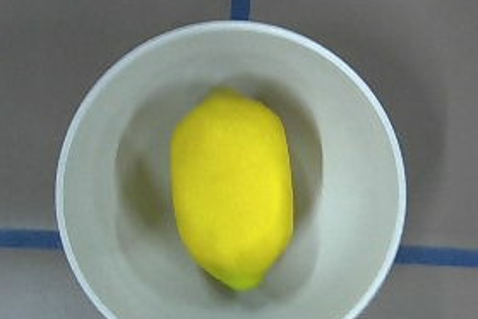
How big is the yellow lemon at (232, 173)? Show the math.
Actual size ~ 9.2 cm
Edge pixels: (232, 90), (232, 287)
Apparent size = 287 - 90 = 197 px
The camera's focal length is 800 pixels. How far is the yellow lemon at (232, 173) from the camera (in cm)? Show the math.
Depth = focal length * actual size / apparent size = 800 * 9.2 / 197 = 37.4 cm
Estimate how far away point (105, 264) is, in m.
0.361
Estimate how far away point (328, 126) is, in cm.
38.2
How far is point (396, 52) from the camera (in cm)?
41.0
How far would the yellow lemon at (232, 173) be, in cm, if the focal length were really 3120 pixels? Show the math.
Depth = focal length * actual size / apparent size = 3120 * 9.2 / 197 = 145.7 cm
